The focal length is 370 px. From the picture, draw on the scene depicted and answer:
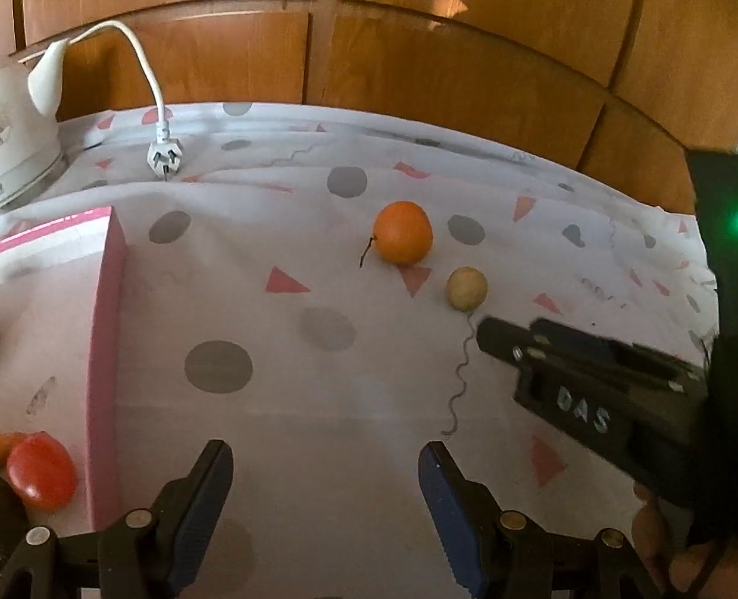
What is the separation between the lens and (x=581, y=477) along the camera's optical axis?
151 mm

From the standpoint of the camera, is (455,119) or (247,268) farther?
(455,119)

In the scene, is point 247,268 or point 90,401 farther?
point 247,268

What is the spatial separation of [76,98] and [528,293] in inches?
20.99

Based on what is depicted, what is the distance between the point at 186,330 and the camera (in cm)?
16.1

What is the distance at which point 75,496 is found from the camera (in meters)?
0.090

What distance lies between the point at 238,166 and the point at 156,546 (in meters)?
0.302

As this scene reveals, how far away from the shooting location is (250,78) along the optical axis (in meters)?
0.344

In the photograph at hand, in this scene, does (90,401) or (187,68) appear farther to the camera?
(187,68)

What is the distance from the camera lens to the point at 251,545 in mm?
102

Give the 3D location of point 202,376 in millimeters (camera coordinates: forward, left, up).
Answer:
(146, 73, -33)

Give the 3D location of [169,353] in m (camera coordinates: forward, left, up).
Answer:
(0.149, 0.092, -0.023)

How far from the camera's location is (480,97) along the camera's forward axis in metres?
0.387

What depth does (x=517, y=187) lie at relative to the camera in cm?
38.0

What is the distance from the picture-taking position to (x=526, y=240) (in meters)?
0.301

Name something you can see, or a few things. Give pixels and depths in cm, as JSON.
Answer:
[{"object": "small yellow fruit", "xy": [467, 288], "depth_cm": 21.1}, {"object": "wooden panel wall", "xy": [386, 54], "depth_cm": 34.6}, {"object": "pink-rimmed tray", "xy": [105, 352], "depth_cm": 12.6}]

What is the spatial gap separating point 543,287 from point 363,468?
202 millimetres

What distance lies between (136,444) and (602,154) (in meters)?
0.620
